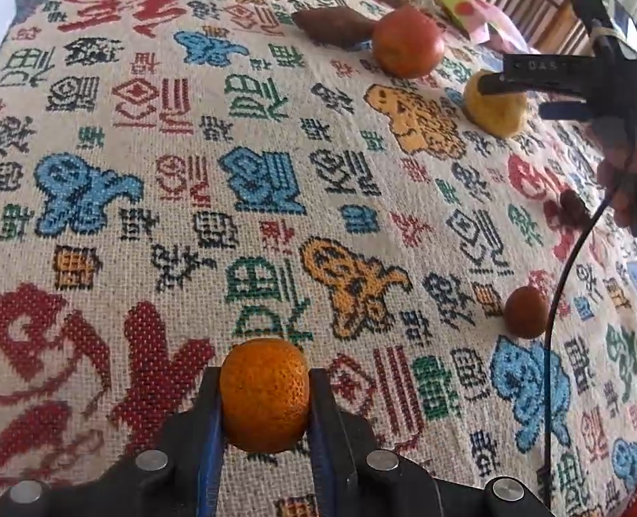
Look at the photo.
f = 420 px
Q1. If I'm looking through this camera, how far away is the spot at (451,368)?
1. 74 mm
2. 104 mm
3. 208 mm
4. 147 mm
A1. 3

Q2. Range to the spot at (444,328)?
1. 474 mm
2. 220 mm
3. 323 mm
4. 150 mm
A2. 2

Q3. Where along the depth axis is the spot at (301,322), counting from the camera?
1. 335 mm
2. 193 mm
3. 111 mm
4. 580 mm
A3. 2

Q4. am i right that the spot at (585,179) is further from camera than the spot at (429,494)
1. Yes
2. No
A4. 1

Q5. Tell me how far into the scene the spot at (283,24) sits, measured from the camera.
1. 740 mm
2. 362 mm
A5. 2

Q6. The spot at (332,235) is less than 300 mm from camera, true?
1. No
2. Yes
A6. 2

